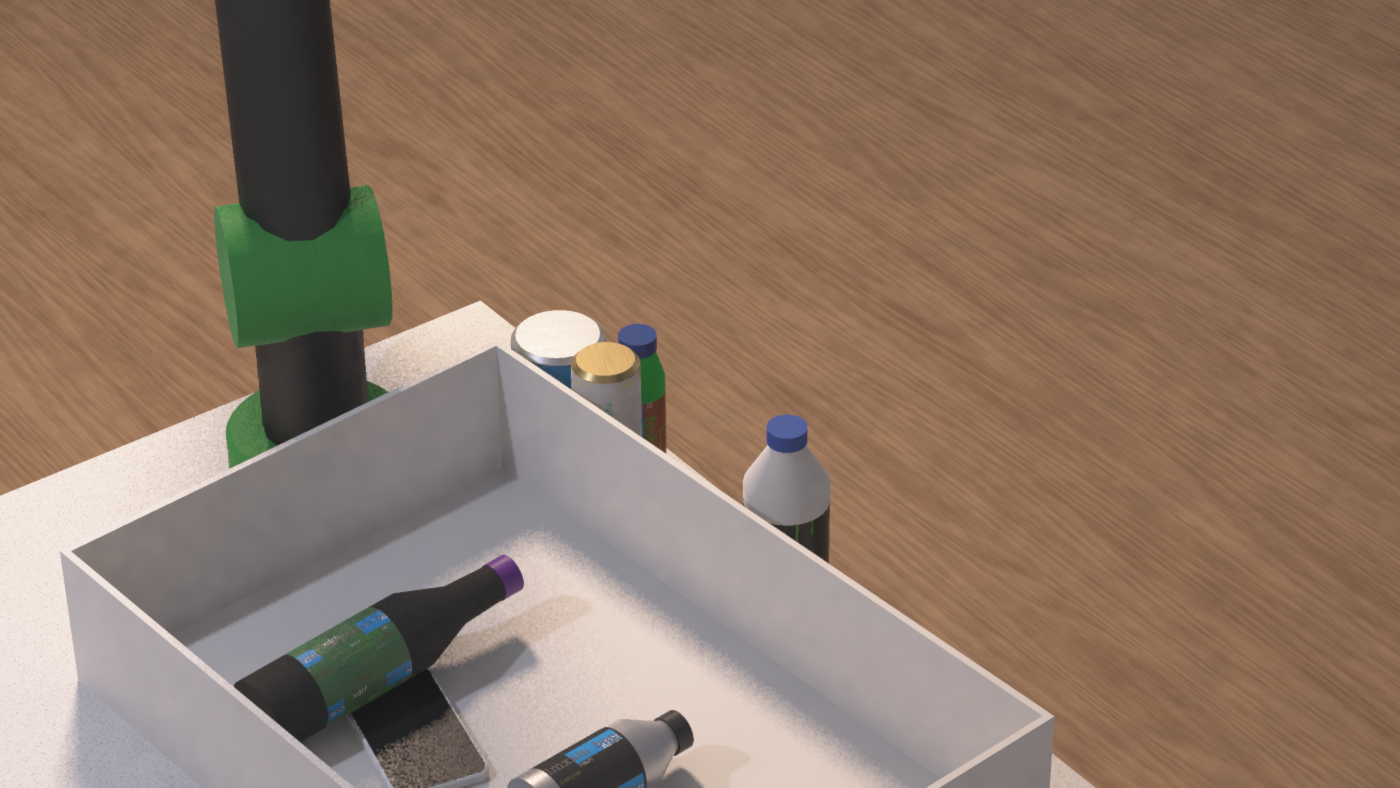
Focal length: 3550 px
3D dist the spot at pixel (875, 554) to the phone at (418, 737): 1.7 m.
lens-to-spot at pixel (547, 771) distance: 2.4 m.
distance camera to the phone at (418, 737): 2.5 m.
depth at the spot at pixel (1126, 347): 4.5 m.
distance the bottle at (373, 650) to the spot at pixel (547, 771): 0.2 m.
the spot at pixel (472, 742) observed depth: 2.5 m.
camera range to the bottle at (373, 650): 2.5 m.
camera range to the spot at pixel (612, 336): 4.5 m.
